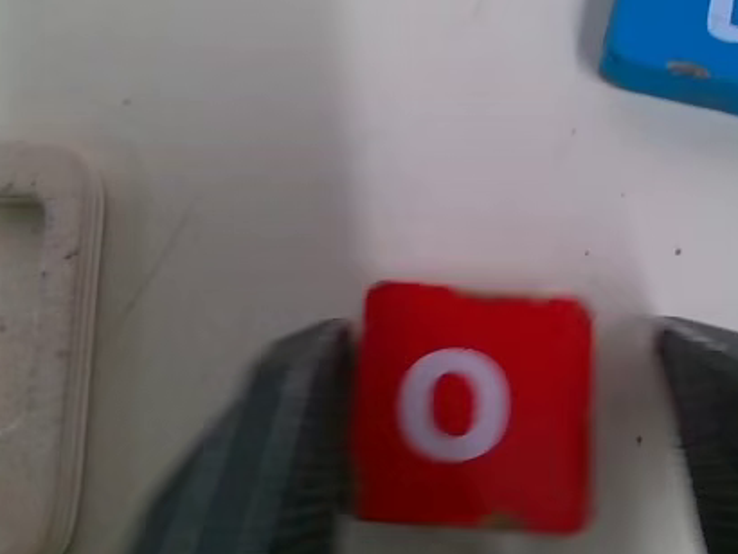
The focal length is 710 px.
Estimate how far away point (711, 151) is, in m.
0.115
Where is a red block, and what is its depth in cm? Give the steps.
Location: (472, 400)
Edges: (355, 400), (588, 414)
Size in pixels = sqrt((588 - 355)^2 + (414 - 400)^2) = 233 px
True size: about 3.2 cm
Distance = focal length * true size / size in pixels = 710 * 3.2 / 233 = 9.8 cm
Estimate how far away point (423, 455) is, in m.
0.096
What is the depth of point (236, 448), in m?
0.071
